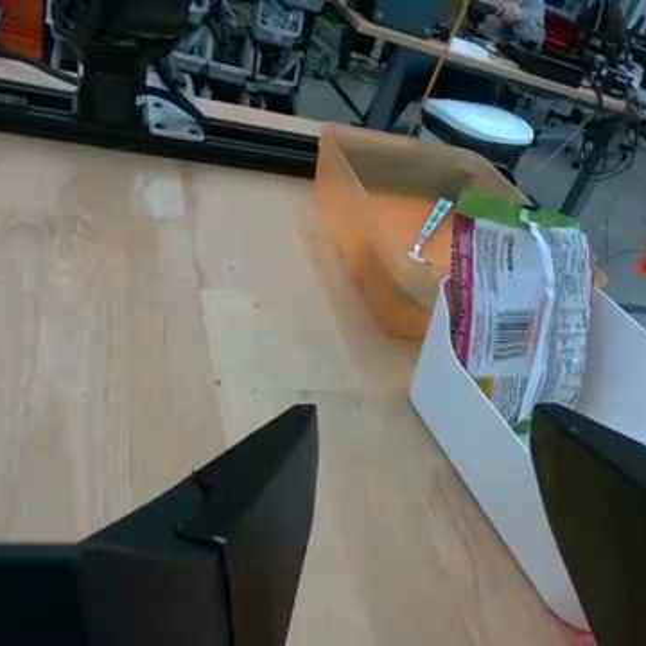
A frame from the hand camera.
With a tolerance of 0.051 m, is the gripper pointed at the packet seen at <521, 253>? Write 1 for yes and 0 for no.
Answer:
0
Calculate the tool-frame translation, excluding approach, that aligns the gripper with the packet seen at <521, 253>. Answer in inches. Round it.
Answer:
right 3 in, down 1 in
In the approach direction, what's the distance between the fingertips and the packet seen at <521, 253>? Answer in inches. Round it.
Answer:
9 in
